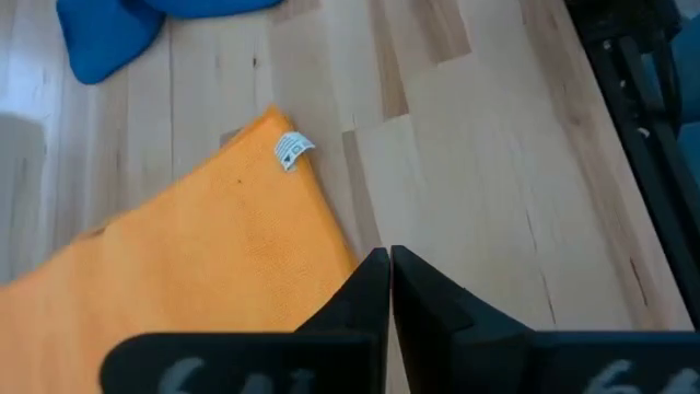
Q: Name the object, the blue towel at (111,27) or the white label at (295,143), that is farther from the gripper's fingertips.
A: The blue towel.
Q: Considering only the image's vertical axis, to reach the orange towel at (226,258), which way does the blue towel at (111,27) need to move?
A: Down.
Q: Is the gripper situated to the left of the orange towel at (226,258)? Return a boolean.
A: False
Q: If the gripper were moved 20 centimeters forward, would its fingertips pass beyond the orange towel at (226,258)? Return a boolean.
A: True
